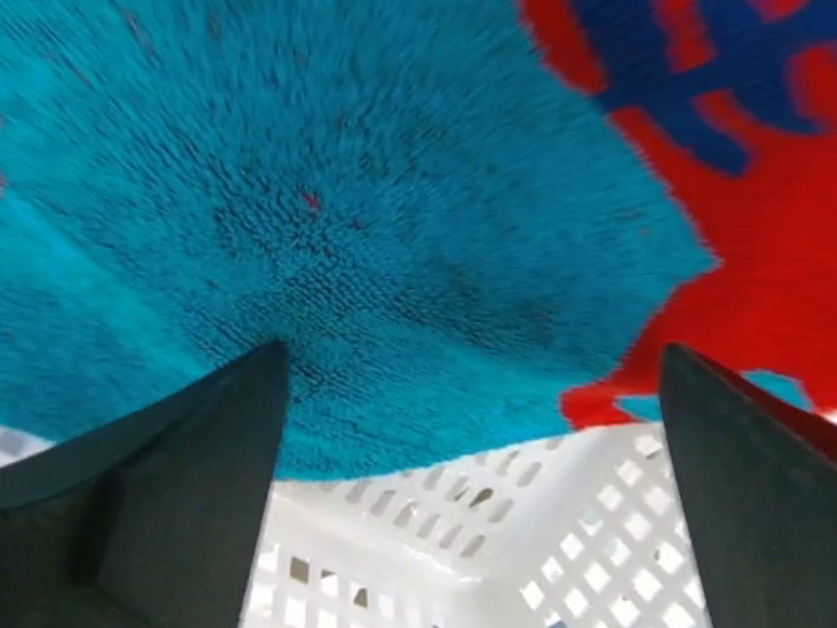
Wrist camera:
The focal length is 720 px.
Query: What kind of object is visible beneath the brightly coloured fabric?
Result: A white perforated plastic basket.
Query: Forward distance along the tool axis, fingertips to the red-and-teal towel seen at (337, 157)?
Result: approximately 2.0cm
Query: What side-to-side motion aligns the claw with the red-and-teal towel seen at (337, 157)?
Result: left 2.5cm
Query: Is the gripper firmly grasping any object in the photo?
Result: No, the gripper does not appear to be grasping anything.
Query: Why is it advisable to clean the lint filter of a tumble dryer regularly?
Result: Regular cleaning maintains good airflow and reduces the risk of fire.
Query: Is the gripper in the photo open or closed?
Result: It is open.
